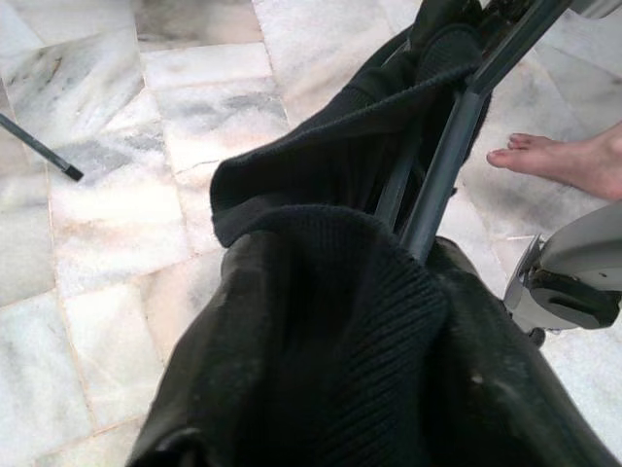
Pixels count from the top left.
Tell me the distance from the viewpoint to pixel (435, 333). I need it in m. Looks like 0.061 m.
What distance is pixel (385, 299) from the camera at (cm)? About 6.0 cm from the camera.
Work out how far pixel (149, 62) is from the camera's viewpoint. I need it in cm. About 93.3 cm.
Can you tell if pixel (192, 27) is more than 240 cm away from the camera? no
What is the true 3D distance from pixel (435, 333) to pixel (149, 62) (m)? ~1.051 m
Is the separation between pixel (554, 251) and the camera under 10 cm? no
